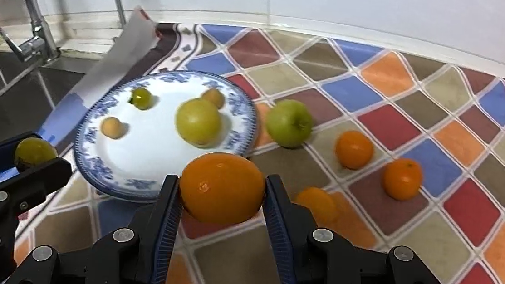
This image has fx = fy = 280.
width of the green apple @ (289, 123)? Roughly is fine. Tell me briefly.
My estimate is 50 mm.
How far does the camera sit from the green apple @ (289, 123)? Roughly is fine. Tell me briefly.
The depth is 269 mm.
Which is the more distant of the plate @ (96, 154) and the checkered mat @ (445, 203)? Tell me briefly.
The plate is farther.
